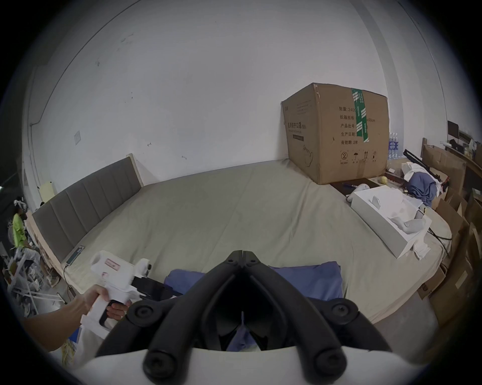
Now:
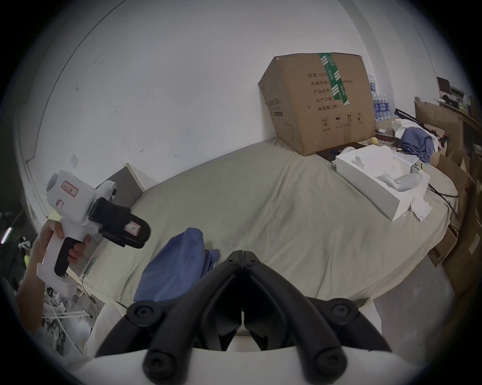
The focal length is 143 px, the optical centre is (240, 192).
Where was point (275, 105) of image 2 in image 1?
[296, 128]
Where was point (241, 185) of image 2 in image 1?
[256, 204]
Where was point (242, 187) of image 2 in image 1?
[258, 207]
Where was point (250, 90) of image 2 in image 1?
[272, 108]
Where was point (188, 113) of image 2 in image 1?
[205, 117]
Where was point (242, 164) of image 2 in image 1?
[254, 180]
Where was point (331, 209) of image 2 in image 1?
[347, 243]
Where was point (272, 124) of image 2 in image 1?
[286, 145]
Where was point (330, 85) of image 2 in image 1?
[356, 122]
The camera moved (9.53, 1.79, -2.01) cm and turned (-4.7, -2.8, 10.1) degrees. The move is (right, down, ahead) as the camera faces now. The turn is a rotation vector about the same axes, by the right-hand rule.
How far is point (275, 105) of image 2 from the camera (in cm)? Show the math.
In image 1: (296, 128)
Lens distortion: too large to triangulate
Estimated depth ≈ 80.5 cm
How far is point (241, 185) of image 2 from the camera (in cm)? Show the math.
In image 1: (256, 204)
Lens distortion: small
Without the rotation = (256, 204) rotated by (4.7, 2.8, -10.1) degrees = (264, 189)
Disparity in x = 264 - 241 = 23 px
Pixels from centre = 264 - 240 = 24 px
Depth = (focal length * move right - pixels from centre * move ahead) / disparity = (143 * 9.53 - 24 * (-2.01)) / 23 = (1362.79 - (-48.24)) / 23 = 1411.03 / 23 = 61.3 cm
